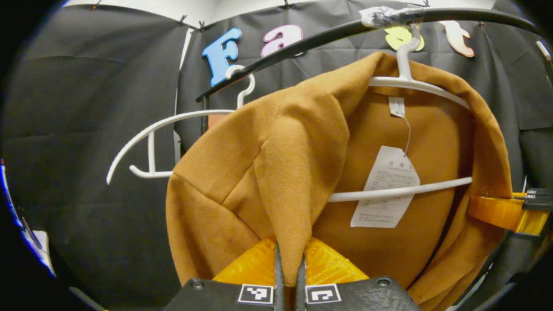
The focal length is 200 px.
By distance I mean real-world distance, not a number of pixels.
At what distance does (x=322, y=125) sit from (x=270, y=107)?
3.6cm

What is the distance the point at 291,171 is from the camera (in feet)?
0.35

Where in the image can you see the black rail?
(449,17)

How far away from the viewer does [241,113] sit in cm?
12.6

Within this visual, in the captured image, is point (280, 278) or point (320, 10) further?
point (320, 10)

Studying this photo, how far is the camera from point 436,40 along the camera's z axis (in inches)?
17.96

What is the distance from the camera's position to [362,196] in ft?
0.45

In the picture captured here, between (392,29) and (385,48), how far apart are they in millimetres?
132

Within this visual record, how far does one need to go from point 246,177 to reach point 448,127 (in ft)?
0.59

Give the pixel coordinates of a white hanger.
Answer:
[419, 87]

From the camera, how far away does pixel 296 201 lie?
0.348ft

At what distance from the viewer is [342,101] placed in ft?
0.38

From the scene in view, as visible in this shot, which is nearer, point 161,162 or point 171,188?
point 171,188

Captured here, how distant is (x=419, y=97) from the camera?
125 mm

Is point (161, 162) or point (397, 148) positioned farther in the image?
point (161, 162)

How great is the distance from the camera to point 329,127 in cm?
11.3

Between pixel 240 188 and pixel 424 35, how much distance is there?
93.2 cm

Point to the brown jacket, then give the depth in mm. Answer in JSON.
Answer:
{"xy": [280, 170], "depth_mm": 109}

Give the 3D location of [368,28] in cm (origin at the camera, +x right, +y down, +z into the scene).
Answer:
(7.7, -12.6, 12.1)

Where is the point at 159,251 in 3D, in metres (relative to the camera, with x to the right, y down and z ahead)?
(-0.566, 0.514, 0.693)
